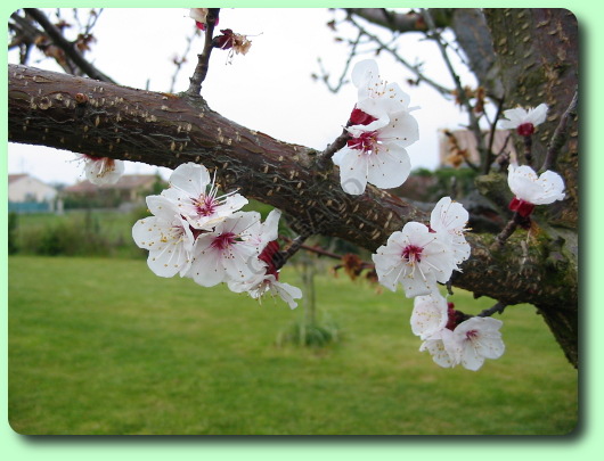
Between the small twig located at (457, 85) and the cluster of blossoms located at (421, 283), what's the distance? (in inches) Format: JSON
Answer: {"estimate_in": 8.6}
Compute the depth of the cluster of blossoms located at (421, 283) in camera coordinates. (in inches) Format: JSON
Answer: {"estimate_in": 12.4}
